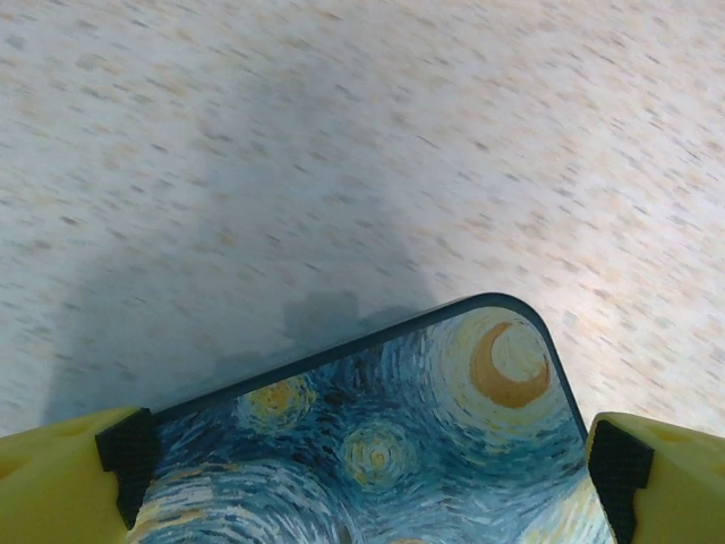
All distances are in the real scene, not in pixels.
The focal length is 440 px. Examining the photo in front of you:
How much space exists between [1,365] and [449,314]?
0.546 ft

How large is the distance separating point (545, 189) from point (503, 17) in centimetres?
8.1

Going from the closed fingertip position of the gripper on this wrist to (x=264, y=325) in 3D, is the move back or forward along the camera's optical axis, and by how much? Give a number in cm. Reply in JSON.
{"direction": "forward", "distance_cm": 7.9}

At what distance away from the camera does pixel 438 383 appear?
0.10 m

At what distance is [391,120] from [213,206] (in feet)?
0.27

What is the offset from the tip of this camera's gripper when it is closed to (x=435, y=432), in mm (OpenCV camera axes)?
(15, 3, 7)

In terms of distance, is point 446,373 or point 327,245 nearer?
point 446,373

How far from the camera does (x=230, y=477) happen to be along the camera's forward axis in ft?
0.32

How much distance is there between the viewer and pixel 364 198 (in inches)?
7.17

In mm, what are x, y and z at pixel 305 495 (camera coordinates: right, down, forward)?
(-13, 49, 96)

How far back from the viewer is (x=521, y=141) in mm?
192

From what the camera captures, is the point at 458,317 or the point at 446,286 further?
the point at 446,286

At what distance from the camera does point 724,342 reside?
19.0cm

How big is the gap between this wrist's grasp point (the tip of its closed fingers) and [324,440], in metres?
0.01

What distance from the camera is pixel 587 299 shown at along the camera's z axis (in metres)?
0.19

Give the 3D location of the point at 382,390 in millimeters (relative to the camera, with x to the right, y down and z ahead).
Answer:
(5, 28, 103)

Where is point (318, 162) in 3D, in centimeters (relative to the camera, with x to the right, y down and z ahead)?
(-1.8, -4.5, 18.2)

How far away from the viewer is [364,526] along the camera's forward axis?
0.317 feet

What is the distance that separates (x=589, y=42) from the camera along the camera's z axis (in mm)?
201

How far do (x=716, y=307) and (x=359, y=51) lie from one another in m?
0.19

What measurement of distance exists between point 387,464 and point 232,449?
0.114 feet

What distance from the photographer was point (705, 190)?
197 millimetres

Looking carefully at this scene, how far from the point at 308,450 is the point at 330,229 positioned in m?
0.10

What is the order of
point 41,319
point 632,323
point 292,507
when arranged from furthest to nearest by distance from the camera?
point 632,323 → point 41,319 → point 292,507

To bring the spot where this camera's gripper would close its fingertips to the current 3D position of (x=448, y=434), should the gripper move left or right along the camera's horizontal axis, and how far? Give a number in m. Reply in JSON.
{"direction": "right", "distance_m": 0.018}

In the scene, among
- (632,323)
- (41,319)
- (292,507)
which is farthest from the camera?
(632,323)
